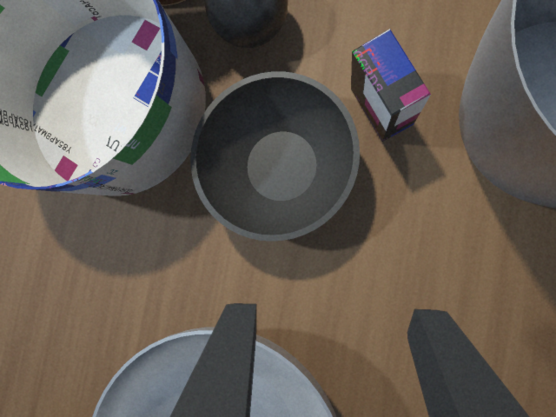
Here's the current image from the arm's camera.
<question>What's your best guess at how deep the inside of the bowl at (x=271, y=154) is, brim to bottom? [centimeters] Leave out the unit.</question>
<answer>3.2</answer>
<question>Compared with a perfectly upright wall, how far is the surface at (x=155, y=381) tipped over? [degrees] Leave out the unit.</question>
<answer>48</answer>
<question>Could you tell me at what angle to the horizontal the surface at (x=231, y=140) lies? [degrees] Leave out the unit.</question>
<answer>47</answer>
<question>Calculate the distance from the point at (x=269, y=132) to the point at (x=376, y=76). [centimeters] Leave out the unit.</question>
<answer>7.9</answer>
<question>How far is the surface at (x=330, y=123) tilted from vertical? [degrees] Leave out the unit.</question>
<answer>35</answer>
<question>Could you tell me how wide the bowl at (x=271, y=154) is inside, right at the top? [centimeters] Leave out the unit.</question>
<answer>8.7</answer>
